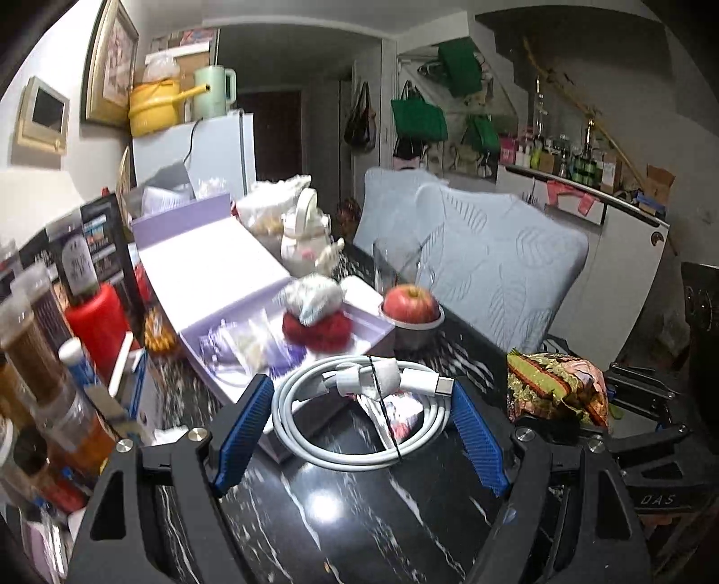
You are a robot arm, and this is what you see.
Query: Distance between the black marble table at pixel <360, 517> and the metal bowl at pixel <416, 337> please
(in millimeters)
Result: It's about 242 mm.
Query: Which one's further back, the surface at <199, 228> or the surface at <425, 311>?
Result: I think the surface at <199, 228>.
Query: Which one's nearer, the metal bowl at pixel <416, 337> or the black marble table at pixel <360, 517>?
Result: the black marble table
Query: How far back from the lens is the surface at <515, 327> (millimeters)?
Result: Roughly 487 mm from the viewpoint.
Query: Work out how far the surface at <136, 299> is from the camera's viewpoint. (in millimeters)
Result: Somewhere near 370 mm.
